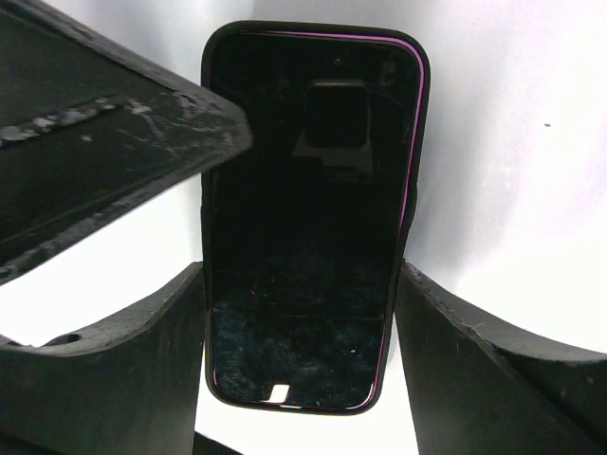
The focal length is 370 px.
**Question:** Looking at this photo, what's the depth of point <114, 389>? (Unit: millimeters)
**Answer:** It's about 70 millimeters away.

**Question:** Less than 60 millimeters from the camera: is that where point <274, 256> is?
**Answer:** Nope.

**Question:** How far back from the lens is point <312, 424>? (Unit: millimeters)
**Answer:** 187 millimeters.

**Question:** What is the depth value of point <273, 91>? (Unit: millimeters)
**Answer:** That's 133 millimeters.

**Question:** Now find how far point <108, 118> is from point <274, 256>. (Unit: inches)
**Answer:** About 3.0 inches, straight-line.

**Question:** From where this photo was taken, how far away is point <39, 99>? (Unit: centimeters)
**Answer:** About 8.0 centimeters.

